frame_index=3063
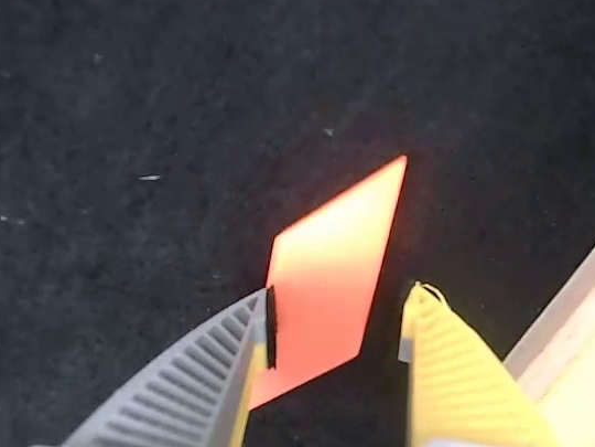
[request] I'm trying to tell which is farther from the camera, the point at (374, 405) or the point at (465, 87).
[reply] The point at (374, 405).
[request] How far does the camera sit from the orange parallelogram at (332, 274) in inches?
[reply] 4.7 in.
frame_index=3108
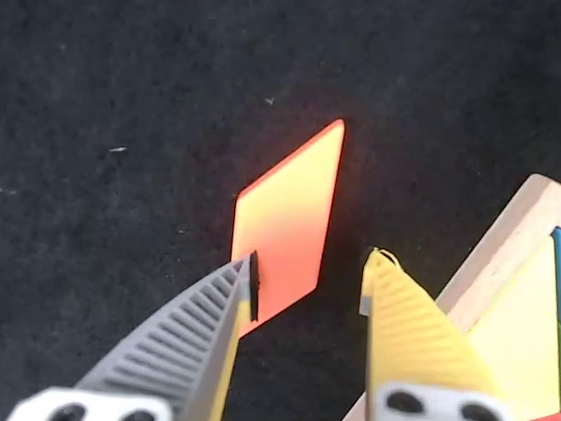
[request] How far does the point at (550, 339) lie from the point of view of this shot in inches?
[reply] 5.3 in.
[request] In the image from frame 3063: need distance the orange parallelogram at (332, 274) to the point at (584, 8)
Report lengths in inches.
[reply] 3.2 in.
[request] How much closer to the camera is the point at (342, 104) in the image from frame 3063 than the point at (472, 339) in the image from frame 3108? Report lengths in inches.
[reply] 0.9 in.
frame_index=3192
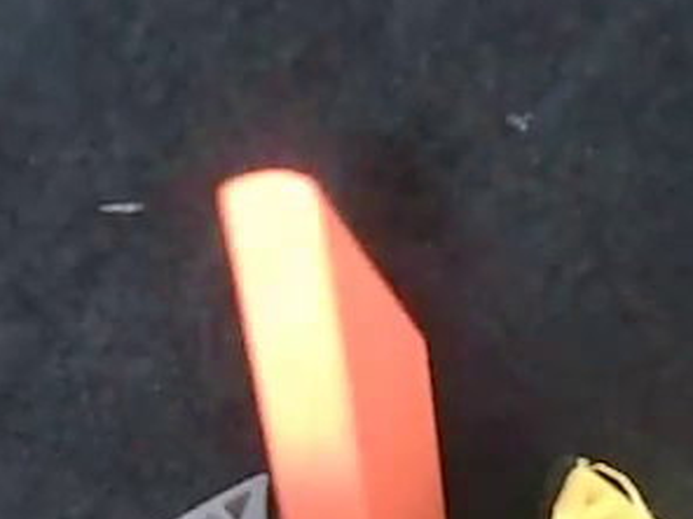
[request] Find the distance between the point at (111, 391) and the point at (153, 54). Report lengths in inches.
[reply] 1.4 in.
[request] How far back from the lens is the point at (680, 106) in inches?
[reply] 4.3 in.
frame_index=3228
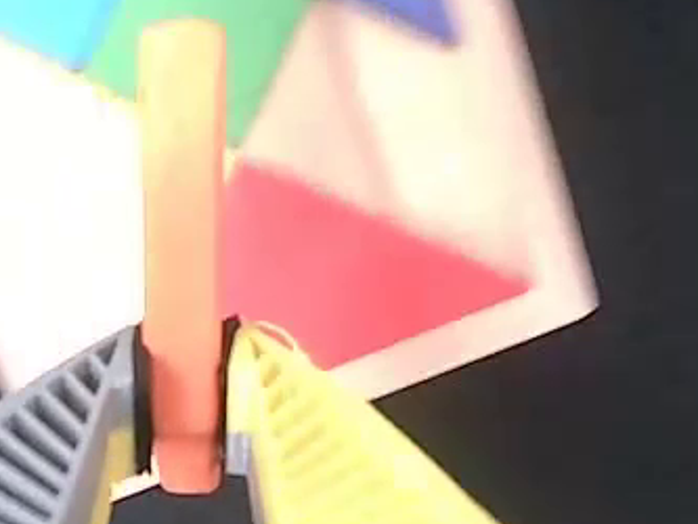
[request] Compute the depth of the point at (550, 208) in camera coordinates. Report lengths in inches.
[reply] 8.3 in.
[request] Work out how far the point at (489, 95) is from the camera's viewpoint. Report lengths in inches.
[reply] 7.9 in.
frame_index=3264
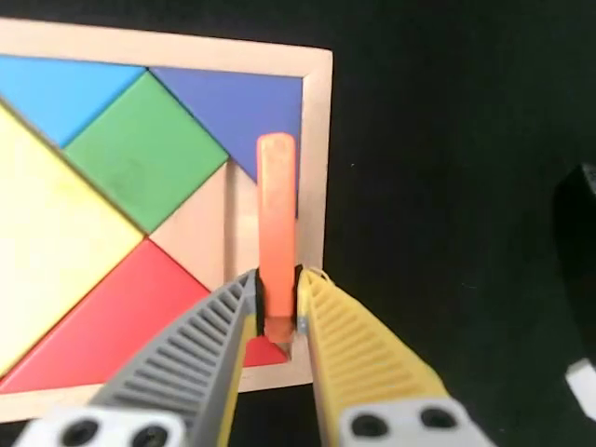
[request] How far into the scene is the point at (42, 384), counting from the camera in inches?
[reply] 5.5 in.
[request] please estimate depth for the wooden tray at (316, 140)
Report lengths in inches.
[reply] 5.9 in.
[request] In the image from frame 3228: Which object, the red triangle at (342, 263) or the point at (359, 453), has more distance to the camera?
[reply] The red triangle at (342, 263).
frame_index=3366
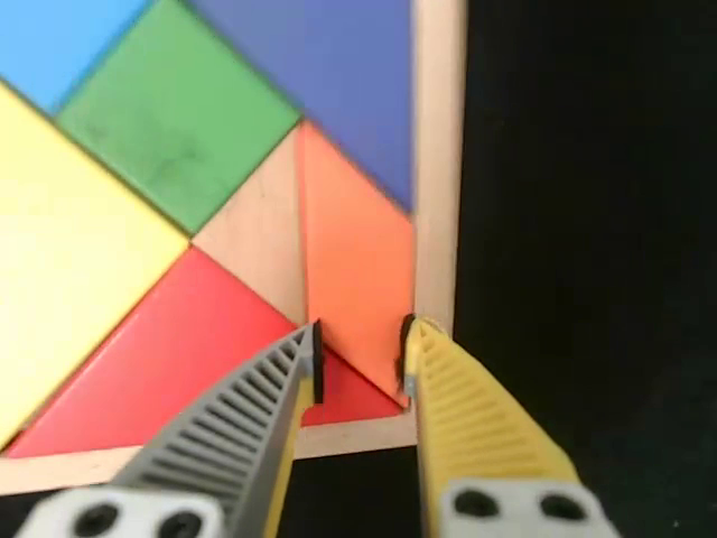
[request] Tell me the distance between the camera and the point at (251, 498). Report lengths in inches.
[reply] 3.1 in.
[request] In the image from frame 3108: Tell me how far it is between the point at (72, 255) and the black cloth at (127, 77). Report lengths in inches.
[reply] 2.0 in.
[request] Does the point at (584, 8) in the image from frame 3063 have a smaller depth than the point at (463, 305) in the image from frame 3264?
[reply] Yes.
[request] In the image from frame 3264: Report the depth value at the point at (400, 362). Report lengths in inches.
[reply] 3.6 in.
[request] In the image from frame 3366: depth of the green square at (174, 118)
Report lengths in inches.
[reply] 4.2 in.
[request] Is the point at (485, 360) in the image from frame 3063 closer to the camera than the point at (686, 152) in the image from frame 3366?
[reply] Yes.
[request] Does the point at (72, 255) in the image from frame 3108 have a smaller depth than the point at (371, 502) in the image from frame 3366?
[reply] Yes.
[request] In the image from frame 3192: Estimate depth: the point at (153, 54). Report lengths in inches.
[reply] 4.1 in.
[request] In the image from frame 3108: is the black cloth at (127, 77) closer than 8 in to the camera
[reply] Yes.
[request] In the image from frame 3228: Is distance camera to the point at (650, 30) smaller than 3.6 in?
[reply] No.
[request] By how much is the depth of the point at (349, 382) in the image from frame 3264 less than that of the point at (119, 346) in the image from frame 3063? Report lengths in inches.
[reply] 1.4 in.
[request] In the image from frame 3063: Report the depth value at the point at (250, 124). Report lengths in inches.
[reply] 4.3 in.
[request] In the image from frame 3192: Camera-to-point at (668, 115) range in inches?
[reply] 4.3 in.
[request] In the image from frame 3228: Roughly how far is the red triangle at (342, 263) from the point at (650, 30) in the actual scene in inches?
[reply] 3.1 in.
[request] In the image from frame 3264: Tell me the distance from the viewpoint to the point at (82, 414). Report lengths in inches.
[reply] 2.8 in.
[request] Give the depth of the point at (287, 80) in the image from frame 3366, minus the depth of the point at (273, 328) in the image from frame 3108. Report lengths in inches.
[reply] -0.9 in.
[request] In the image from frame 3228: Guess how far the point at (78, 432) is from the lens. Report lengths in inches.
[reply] 4.0 in.
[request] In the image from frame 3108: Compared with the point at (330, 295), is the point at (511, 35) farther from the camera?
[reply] No.
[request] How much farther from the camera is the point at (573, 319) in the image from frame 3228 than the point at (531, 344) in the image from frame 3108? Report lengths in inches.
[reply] 3.2 in.
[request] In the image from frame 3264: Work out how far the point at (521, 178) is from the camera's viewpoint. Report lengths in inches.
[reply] 7.1 in.
